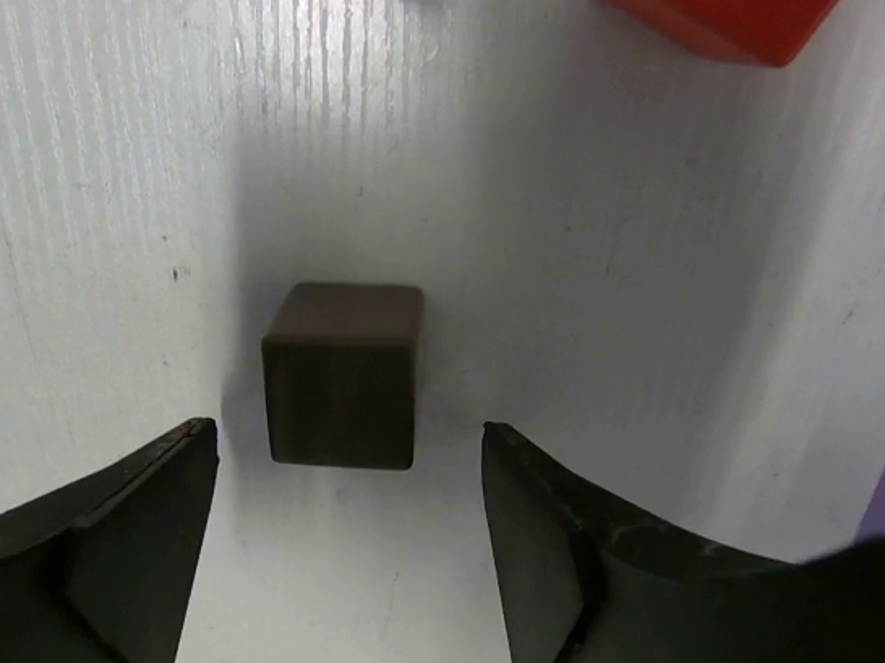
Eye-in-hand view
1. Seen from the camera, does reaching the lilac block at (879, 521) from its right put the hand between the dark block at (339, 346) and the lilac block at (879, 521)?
No
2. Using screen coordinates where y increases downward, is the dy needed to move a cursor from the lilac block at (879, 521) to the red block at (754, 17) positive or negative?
Negative
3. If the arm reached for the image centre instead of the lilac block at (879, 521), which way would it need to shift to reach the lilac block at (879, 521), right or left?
Right
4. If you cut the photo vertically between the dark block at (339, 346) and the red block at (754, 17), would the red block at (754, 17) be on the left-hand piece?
No
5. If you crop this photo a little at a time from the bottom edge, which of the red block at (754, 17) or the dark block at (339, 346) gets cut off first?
The dark block
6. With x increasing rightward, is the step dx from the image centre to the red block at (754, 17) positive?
Yes
